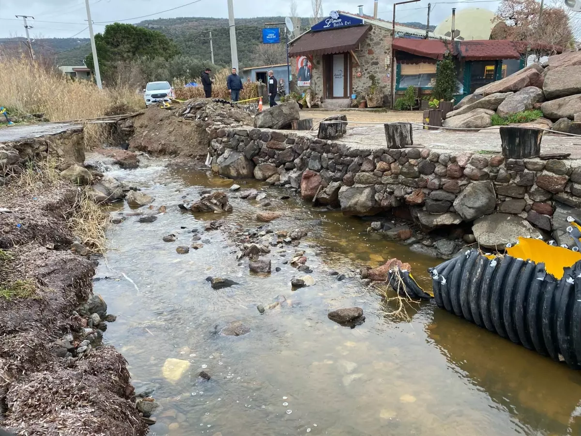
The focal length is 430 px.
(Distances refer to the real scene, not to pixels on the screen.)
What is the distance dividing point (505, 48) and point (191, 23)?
66.2 m

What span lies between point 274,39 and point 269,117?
50.3 feet

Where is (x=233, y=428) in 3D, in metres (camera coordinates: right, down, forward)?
(-0.41, 1.52, 3.13)

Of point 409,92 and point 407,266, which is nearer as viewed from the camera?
point 407,266

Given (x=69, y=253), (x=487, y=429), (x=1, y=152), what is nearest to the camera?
(x=487, y=429)

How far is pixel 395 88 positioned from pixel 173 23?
70161 millimetres

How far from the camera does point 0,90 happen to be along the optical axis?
12.5 m

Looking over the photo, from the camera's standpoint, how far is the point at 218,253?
6242mm

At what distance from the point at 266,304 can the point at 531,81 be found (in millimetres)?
8396

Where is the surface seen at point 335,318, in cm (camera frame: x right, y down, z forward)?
(47, 105, 452)

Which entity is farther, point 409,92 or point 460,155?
point 409,92

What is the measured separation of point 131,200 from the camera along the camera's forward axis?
8797mm

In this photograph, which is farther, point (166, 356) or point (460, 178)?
point (460, 178)

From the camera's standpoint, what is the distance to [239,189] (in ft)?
32.0

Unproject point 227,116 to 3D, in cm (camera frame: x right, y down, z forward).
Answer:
(-187, -304, 1293)

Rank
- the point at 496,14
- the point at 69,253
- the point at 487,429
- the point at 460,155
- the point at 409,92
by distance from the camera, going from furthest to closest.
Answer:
the point at 496,14
the point at 409,92
the point at 460,155
the point at 69,253
the point at 487,429

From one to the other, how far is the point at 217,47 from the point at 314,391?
183 ft

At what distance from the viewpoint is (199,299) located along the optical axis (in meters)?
4.97

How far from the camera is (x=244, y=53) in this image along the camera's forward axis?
5044 centimetres

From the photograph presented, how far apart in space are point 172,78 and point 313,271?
99.3ft

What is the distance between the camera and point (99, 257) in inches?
239

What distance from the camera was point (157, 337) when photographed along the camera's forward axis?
13.9 ft

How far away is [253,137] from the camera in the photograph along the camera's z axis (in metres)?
10.7
